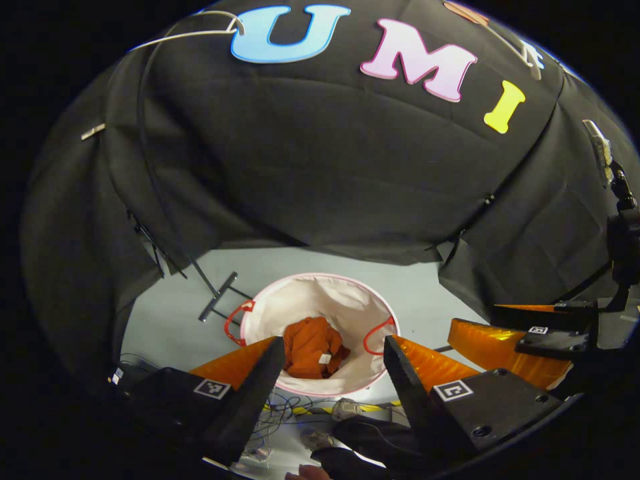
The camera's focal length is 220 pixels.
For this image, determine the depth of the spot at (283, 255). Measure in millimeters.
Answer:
about 1142 mm
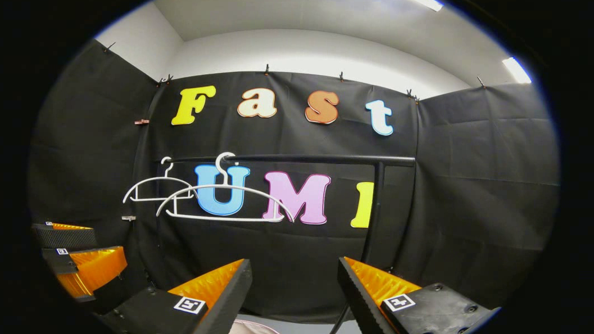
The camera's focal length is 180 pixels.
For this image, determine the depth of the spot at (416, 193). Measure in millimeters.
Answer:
about 948 mm
